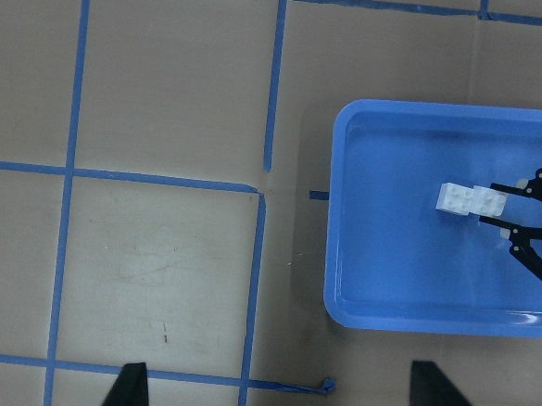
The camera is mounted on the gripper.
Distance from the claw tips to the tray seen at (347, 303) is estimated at 0.377 m.
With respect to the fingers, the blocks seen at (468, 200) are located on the right.
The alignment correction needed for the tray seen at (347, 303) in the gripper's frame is 0.108 m right and 0.091 m down.
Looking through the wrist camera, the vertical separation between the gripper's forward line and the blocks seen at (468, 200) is 0.034 m up.
